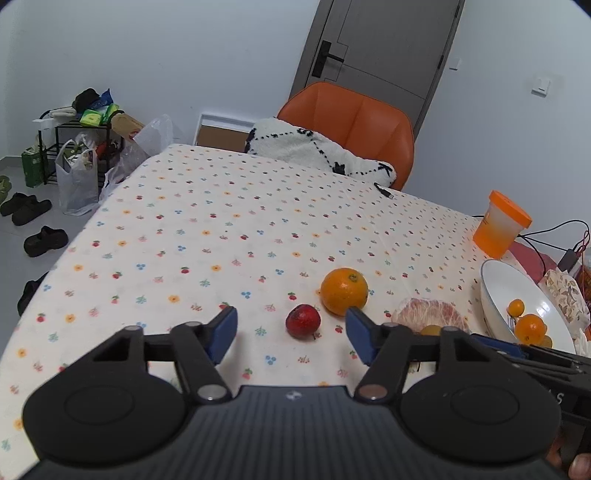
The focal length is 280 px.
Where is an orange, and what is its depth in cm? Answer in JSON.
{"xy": [343, 289], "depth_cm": 20.2}
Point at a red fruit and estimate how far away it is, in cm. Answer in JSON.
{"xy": [302, 320], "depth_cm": 18.0}
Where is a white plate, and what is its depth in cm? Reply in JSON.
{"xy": [503, 284], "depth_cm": 30.8}
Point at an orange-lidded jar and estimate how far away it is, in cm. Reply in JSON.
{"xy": [505, 219], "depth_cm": 38.1}
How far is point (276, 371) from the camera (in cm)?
16.3
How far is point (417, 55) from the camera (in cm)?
128.0
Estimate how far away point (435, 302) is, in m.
0.23
